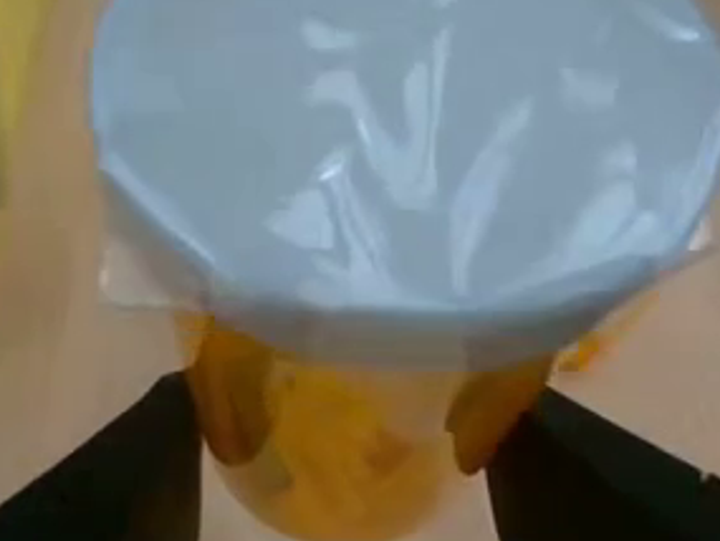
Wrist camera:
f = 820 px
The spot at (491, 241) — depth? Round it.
Roughly 0.05 metres.
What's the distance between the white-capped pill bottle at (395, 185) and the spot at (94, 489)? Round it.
It's about 0.04 metres.
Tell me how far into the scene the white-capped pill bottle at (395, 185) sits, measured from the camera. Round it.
It's roughly 0.05 metres from the lens.
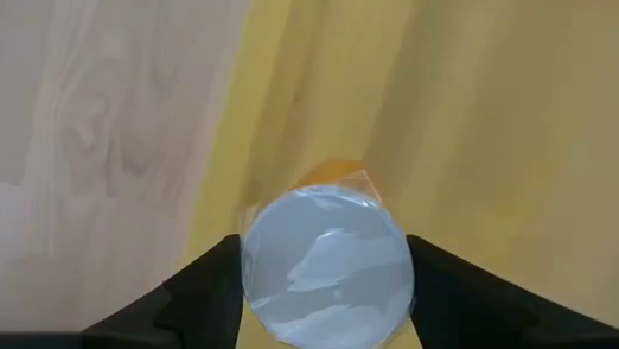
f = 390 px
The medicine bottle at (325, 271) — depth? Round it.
Roughly 0.09 metres.
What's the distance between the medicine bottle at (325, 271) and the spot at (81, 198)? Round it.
It's about 0.18 metres.
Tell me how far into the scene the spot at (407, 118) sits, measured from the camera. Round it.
It's roughly 0.21 metres from the lens.
